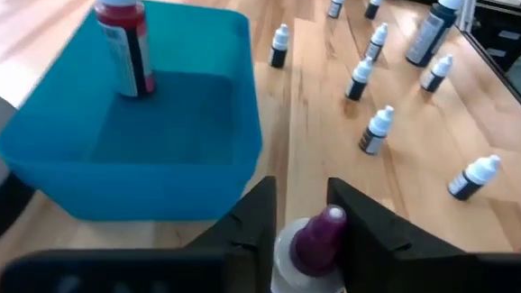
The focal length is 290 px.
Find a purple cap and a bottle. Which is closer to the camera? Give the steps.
Purple cap: pixel (316, 242), depth ≈ 8.3 cm
Bottle: pixel (120, 10), depth ≈ 20.8 cm
Depths: 8.3 < 20.8
Closer: purple cap
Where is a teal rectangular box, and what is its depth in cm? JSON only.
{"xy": [148, 158], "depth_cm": 22.3}
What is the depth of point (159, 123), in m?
0.248
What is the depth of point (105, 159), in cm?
21.4
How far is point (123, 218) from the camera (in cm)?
18.4
